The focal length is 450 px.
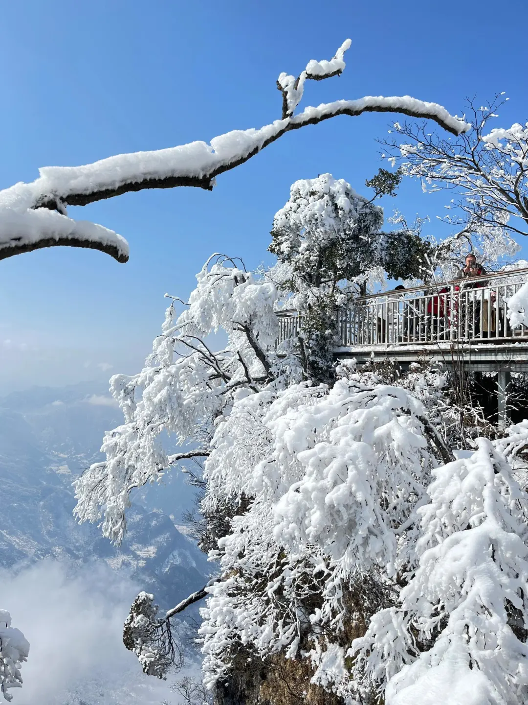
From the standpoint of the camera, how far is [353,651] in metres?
4.12

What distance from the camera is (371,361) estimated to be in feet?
31.8

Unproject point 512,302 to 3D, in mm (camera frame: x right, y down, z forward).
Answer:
(1532, -306, 2762)

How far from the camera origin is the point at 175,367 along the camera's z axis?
1100 centimetres

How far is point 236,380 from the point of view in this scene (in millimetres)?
11812

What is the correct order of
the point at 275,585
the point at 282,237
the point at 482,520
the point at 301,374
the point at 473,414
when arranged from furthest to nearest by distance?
the point at 282,237 > the point at 301,374 > the point at 275,585 > the point at 473,414 > the point at 482,520

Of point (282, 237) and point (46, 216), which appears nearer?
point (46, 216)

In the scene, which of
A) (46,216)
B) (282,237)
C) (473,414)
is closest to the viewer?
(46,216)

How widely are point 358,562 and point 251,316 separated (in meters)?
7.81

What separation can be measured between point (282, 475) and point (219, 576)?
8098mm

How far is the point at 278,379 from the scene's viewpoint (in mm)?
11250

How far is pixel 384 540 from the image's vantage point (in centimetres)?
324

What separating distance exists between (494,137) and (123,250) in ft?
19.8

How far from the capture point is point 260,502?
6707 millimetres

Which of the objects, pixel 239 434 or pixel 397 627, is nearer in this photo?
pixel 397 627

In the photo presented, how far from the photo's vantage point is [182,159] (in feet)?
3.16

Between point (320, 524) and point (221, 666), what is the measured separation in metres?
9.78

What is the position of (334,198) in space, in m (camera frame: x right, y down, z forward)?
(2.08, -4.52, 13.18)

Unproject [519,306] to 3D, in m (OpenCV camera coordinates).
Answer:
(1.58, -0.29, 2.78)

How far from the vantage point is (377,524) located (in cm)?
331

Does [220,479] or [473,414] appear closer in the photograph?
[473,414]

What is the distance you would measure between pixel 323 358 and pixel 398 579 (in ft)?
20.4

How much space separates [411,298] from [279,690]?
791 cm
